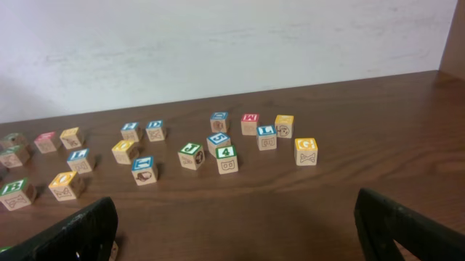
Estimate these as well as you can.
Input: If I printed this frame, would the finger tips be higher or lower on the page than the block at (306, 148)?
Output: Lower.
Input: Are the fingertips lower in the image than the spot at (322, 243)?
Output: No.
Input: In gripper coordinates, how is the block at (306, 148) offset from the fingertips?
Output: 4.3 inches to the right / 3.8 inches down / 9.1 inches forward.
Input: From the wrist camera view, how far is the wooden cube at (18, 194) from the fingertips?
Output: 15.6 inches.
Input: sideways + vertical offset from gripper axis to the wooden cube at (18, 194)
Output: 12.1 inches to the left / 6.1 inches down.
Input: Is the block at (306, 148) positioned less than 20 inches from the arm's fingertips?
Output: Yes.
